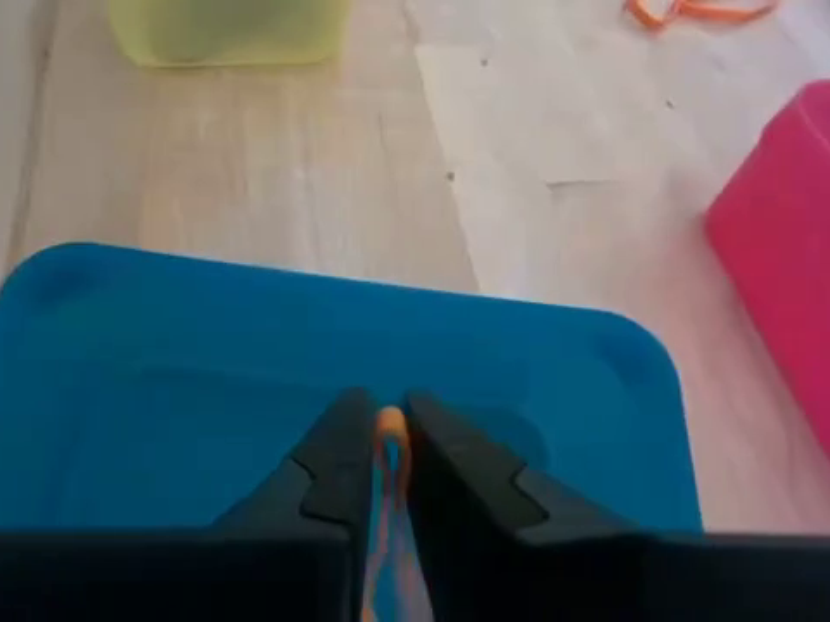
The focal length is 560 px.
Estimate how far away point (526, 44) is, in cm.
31.2
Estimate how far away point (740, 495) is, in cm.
20.7
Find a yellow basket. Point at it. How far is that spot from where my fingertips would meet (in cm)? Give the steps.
Where the fingertips would meet: at (392, 409), depth ≈ 10.9 cm
Yellow basket: at (175, 33), depth ≈ 26.6 cm
Ahead = object depth - fingertip depth = 26.6 - 10.9 = 15.7 cm
Right of the fingertips ≈ -8.8 cm
Down from the fingertips ≈ -15.3 cm
Total distance = sqrt(ahead^2 + right^2 + down^2) = sqrt(15.7^2 + (-8.8)^2 + (-15.3)^2) = 23.6 cm
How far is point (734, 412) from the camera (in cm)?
22.2
